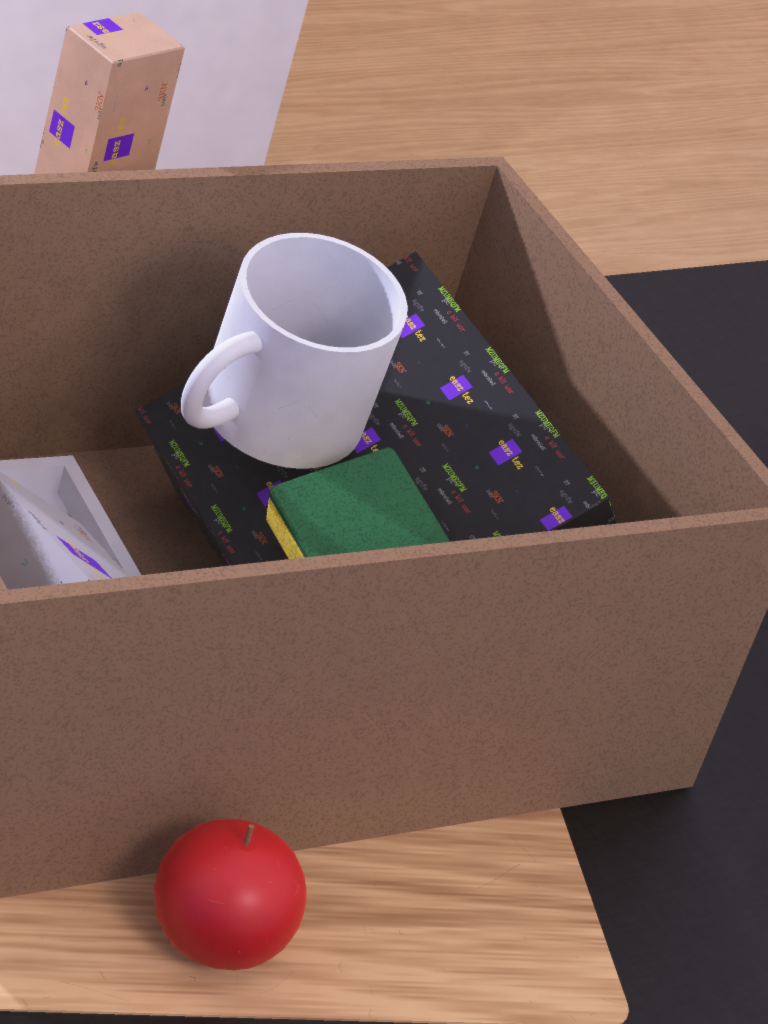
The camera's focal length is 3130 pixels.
> Answer this for the image: point (251, 155) closer to the camera than the mug at (287, 374)?
a: No b: Yes
a
> Camera distance of point (599, 557)?
a: 138 centimeters b: 206 centimeters
a
> Please report the distance between the lens and point (653, 1).
a: 446 centimeters b: 226 centimeters
a
> Work out whether point (230, 955) or point (341, 156) is the more distant one.
a: point (230, 955) b: point (341, 156)
b
> For this image, determine the depth of point (557, 314).
a: 227 centimeters b: 326 centimeters c: 158 centimeters d: 468 centimeters
c
> Report the depth value at point (17, 527).
a: 292 centimeters b: 138 centimeters c: 65 centimeters
b
> Length of the straight line joining point (230, 955) and point (17, 527)?
a: 13 centimeters b: 21 centimeters
b
